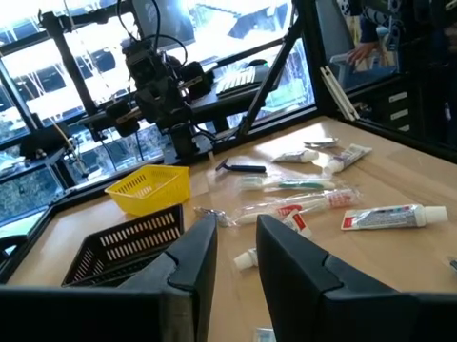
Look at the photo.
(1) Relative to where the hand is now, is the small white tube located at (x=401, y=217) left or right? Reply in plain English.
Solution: Measured against the claw, the small white tube located at (x=401, y=217) lies right.
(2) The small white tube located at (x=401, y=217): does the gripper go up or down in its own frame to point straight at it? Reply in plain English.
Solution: In the gripper's frame, pointing straight at the small white tube located at (x=401, y=217) requires the gripper to move down.
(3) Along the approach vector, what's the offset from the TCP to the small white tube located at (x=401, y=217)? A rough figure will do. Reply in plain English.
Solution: Measured along the approach axis, the fingertips are short of the small white tube located at (x=401, y=217) by 20 cm.
